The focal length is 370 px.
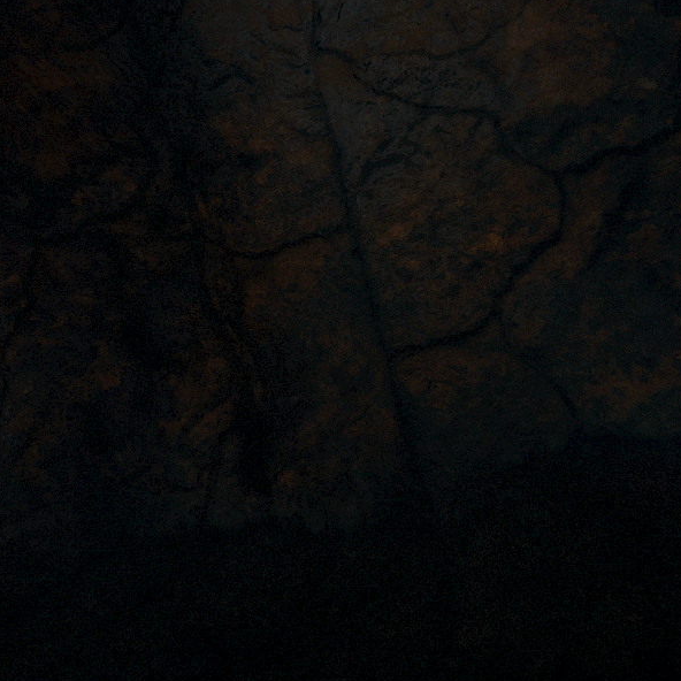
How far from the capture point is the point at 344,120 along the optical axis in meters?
3.34

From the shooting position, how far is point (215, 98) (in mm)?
3260

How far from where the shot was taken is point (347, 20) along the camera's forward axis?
3.07 meters

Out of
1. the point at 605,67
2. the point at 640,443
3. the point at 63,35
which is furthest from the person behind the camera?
the point at 605,67

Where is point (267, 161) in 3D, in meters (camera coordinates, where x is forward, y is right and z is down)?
(3.41, -0.67, -1.64)

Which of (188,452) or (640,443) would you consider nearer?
(640,443)

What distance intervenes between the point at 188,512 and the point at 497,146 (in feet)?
14.1

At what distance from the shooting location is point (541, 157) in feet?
10.8

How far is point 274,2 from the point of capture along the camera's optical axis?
3.03 metres

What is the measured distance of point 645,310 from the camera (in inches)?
129

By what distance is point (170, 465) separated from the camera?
3.54 metres

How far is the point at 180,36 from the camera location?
3039mm

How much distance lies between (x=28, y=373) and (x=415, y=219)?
3.82 meters

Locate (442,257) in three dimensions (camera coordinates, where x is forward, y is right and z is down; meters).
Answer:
(3.31, 0.92, -0.75)

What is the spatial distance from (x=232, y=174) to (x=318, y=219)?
0.87 m

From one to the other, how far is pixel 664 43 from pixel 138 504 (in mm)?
6269

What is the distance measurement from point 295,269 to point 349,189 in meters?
0.96

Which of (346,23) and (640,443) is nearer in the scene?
(640,443)

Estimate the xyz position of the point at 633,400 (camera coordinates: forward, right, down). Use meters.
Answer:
(3.06, 2.48, 0.51)

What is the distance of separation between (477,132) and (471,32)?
0.76 m

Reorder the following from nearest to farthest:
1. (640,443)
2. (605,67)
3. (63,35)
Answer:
(640,443) < (63,35) < (605,67)

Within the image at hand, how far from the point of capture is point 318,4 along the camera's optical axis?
3058 millimetres
